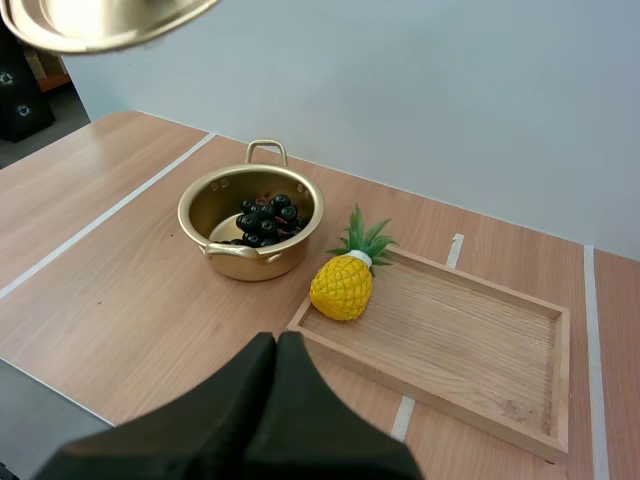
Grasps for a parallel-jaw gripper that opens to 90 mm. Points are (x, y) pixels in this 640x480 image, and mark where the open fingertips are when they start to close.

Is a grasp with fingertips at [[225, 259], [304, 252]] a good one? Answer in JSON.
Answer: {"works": false, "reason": "too_narrow"}

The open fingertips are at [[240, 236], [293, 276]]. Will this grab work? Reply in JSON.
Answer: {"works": true}

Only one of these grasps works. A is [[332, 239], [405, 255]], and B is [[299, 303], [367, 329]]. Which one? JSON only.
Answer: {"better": "A", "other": "slips"}

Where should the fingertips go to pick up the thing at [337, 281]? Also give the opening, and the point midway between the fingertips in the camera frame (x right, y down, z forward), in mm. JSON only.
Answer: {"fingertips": [[313, 270], [389, 274]], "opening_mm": 84, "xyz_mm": [32, 31, 423]}

